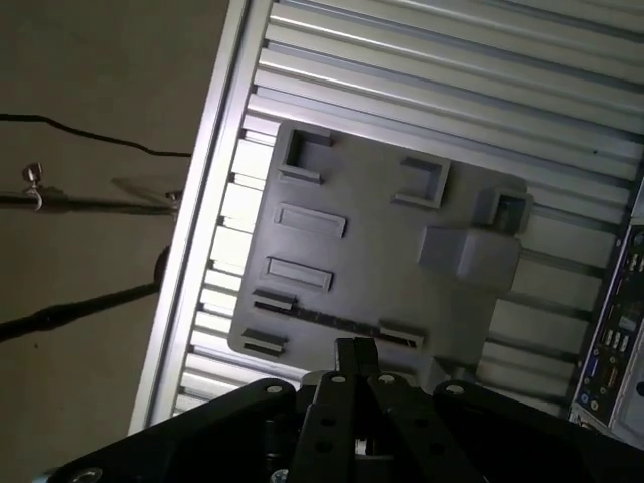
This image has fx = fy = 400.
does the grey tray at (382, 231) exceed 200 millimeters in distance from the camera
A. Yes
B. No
A
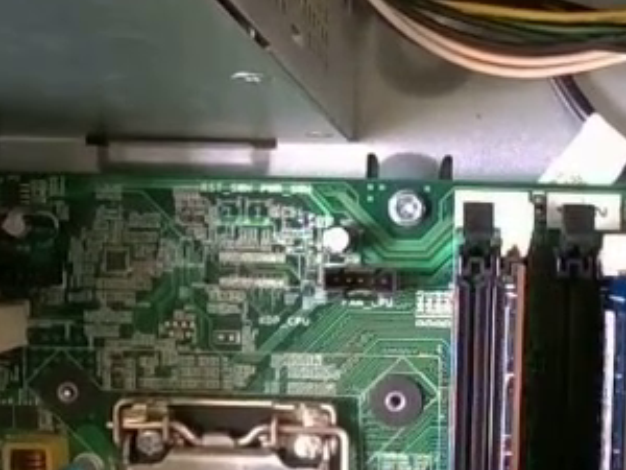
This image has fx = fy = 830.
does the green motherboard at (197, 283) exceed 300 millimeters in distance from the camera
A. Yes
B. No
B
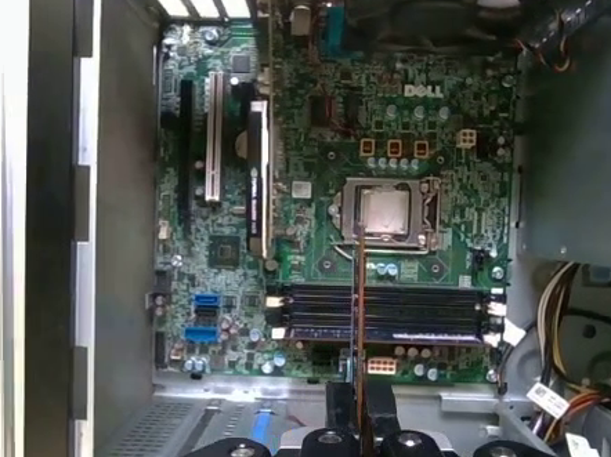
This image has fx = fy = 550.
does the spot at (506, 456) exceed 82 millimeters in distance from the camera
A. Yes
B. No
A
